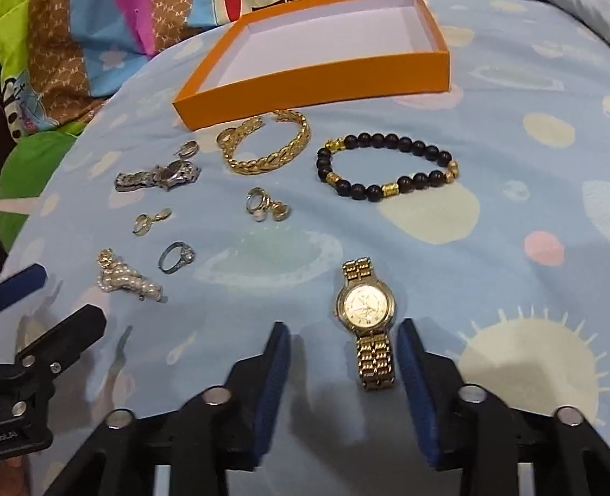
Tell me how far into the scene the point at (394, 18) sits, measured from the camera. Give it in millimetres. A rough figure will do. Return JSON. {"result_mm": 289}
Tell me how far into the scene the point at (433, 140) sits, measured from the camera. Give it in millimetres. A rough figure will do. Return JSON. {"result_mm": 174}
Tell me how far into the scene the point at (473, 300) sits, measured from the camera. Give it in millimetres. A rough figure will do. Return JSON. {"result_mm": 120}
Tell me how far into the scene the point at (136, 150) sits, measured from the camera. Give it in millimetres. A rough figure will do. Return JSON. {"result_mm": 275}
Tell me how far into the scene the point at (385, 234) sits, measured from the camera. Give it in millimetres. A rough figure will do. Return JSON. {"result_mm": 149}
